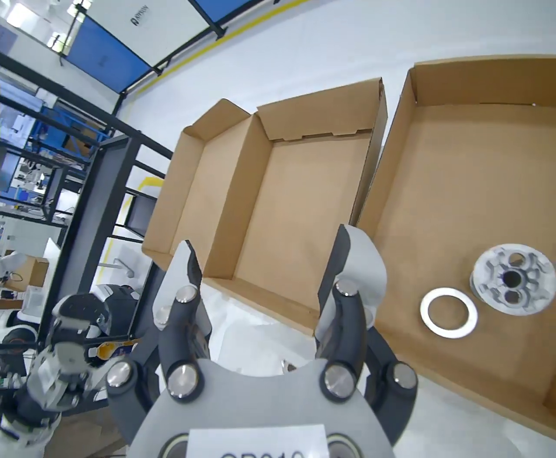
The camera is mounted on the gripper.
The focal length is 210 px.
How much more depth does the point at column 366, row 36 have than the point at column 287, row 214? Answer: 22.7 in
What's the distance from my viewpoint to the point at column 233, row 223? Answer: 15.2 in
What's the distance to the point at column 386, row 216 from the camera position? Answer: 10.9 in
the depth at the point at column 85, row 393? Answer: 8.7 in
